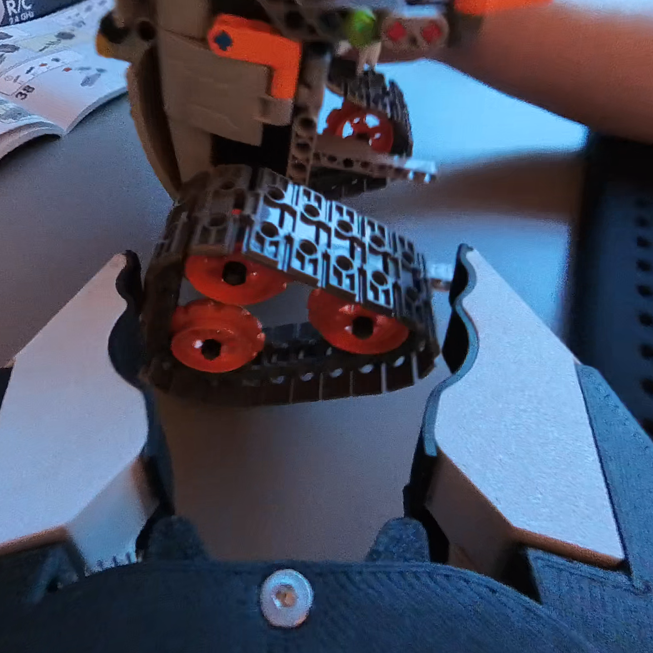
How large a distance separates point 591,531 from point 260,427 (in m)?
0.137

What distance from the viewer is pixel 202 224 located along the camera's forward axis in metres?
0.112

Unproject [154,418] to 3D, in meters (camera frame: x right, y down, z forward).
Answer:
(-0.030, 0.015, 0.077)

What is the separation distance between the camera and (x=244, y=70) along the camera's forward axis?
0.366ft

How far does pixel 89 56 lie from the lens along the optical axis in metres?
0.302

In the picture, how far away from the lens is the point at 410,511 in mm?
180

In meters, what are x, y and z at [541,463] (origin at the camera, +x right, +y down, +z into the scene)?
(0.032, 0.020, 0.073)

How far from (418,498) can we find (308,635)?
0.461ft

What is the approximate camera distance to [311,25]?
102 mm

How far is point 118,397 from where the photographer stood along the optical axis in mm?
80

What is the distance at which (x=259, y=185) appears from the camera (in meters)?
0.121

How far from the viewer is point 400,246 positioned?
0.459 feet

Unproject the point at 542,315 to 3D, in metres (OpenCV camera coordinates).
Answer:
(0.116, -0.008, 0.252)

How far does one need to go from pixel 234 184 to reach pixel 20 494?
0.286 feet

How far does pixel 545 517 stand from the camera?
6.6cm
